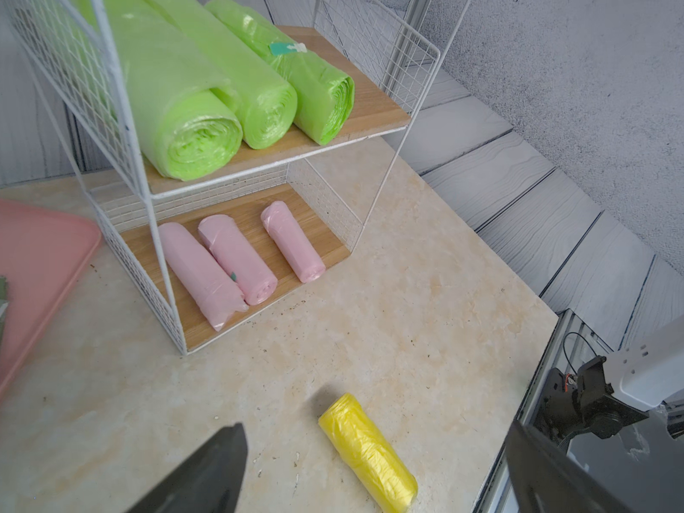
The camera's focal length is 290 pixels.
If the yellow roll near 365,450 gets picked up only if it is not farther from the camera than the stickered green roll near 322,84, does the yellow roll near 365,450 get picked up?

no

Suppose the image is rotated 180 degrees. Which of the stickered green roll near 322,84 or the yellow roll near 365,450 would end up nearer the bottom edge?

the stickered green roll

